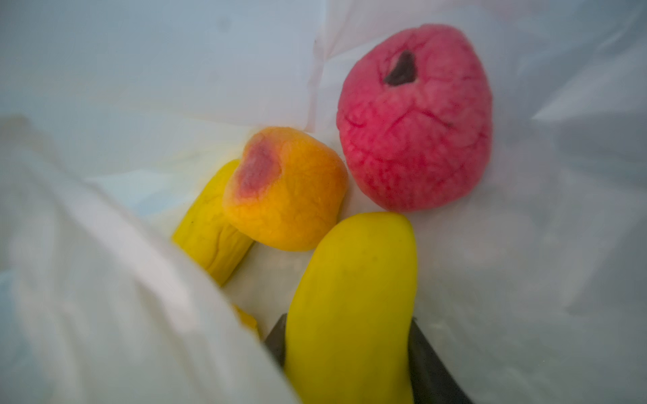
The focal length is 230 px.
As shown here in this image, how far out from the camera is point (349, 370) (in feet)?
0.23

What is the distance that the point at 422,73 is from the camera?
0.07m

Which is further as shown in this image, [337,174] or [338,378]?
[337,174]

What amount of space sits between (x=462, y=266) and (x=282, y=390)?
3.48 inches

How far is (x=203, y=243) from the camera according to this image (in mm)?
150

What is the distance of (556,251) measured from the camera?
0.09m

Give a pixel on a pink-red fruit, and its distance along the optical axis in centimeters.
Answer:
[414,119], 7.4 centimeters

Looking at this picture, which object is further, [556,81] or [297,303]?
[556,81]

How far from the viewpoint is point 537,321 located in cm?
8.9

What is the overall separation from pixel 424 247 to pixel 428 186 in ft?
0.15

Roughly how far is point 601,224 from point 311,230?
121 millimetres

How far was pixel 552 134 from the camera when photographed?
102 millimetres

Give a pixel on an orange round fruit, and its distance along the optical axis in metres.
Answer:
[290, 189], 0.109 metres

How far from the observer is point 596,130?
0.09 meters

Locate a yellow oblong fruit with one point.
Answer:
(353, 273)

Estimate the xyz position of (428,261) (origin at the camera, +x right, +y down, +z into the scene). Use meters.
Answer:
(0.044, 0.032, 0.116)

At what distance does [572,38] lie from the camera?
0.352 feet

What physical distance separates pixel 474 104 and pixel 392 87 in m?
0.03

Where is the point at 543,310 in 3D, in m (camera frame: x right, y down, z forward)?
(0.080, 0.043, 0.089)
